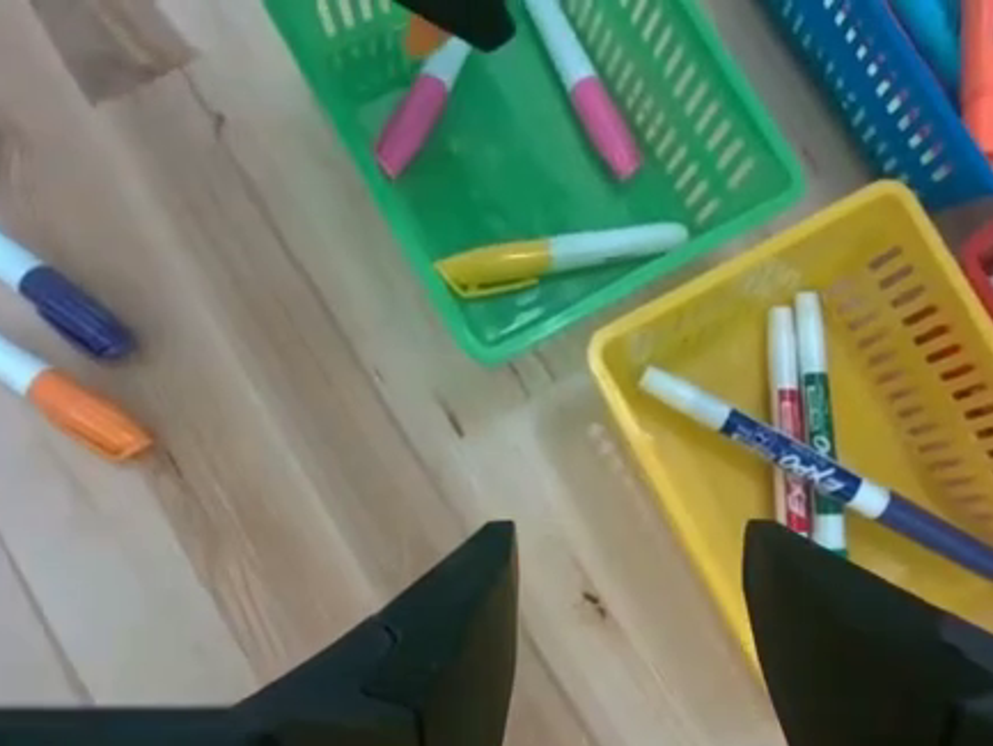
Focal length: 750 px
If a tool sweeps the yellow-capped marker at column 498, row 267 rightward in the camera image, does the yellow-capped marker at column 498, row 267 get closer to the orange-capped marker at column 90, row 416? Answer: no
With pixel x growing to the right, is the x of the orange-capped marker at column 90, row 416 minus the x of the yellow-capped marker at column 498, row 267 positive or negative? Answer: negative
Which of the orange-capped marker at column 90, row 416 or the yellow-capped marker at column 498, row 267 would a wiper moving downward from the image's top border reach sooner? Answer: the yellow-capped marker
